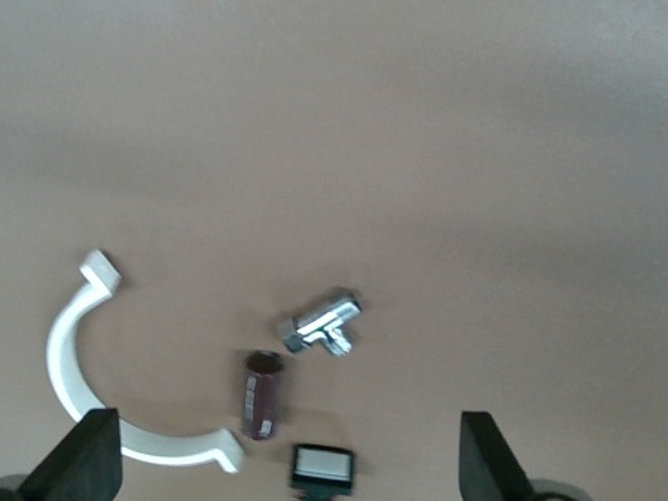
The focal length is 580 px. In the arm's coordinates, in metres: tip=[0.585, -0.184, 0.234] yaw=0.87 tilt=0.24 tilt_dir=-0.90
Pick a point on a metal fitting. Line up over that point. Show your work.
Metal fitting: at (328, 321)
Spot straight below the gripper: (326, 204)
Offset right in the image: about 0.000 m
Offset up in the image: about -0.080 m
Image right, in the arm's axes = (cos(yaw), sin(yaw)) = (cos(0.87), sin(0.87)) = (0.645, 0.764)
Image up, in the arm's axes = (-sin(yaw), cos(yaw)) = (-0.764, 0.645)
Move = offset right * image right + offset up * image up = 0.000 * (0.645, 0.764) + (-0.080) * (-0.764, 0.645) = (0.061, -0.052) m
Target = tip + move = (0.585, -0.184) + (0.061, -0.052) = (0.646, -0.236) m
Length of the move = sqrt(0.061^2 + (-0.052)^2) = 0.080 m
Lined up before the move (within 0.02 m)? 0.080 >= 0.02, so no
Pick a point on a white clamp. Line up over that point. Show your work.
White clamp: at (64, 364)
Spot straight below the gripper: (326, 204)
Offset right in the image: about -0.200 m
Offset up in the image: about -0.123 m
Image right, in the arm's axes = (cos(yaw), sin(yaw)) = (cos(0.87), sin(0.87)) = (0.645, 0.764)
Image up, in the arm's axes = (-sin(yaw), cos(yaw)) = (-0.764, 0.645)
Move = offset right * image right + offset up * image up = -0.200 * (0.645, 0.764) + (-0.123) * (-0.764, 0.645) = (-0.035, -0.232) m
Target = tip + move = (0.585, -0.184) + (-0.035, -0.232) = (0.550, -0.416) m
Length of the move = sqrt((-0.035)^2 + (-0.232)^2) = 0.235 m
Lined up before the move (within 0.02 m)? 0.235 >= 0.02, so no
